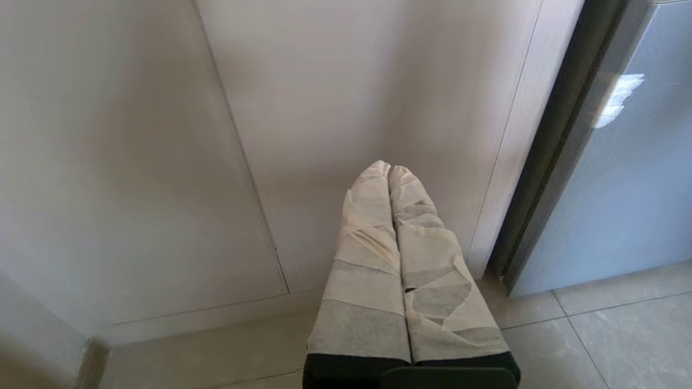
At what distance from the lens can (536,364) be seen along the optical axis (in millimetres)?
919

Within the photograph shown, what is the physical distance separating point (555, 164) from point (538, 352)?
50.5cm

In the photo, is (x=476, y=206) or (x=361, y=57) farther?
(x=476, y=206)

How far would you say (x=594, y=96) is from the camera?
592 millimetres

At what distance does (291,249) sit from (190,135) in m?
0.34

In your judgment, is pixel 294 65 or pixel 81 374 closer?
pixel 294 65

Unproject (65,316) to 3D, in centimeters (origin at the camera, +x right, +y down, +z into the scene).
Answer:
(-59.4, 25.8, 82.7)

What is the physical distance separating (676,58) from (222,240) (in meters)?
0.79

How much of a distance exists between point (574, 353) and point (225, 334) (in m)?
0.87

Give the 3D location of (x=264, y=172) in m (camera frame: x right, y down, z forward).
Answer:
(-0.135, -0.035, 0.657)

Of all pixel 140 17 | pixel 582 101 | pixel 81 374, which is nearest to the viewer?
pixel 140 17

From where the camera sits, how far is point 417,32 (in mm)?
523

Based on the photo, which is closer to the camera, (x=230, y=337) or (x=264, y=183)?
(x=264, y=183)

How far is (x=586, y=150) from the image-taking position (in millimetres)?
640

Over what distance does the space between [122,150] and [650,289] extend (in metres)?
1.27

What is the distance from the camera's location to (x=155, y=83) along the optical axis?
51.2 centimetres

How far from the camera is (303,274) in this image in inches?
35.41

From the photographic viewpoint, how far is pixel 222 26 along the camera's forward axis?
475mm

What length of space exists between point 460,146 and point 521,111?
117 millimetres

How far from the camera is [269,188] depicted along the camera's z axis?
68.4 centimetres

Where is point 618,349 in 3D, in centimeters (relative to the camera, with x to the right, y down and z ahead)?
(67.0, 38.2, 93.0)

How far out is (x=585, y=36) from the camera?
58.5cm

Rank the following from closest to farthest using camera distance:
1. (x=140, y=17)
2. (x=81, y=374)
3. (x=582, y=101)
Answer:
(x=140, y=17)
(x=582, y=101)
(x=81, y=374)
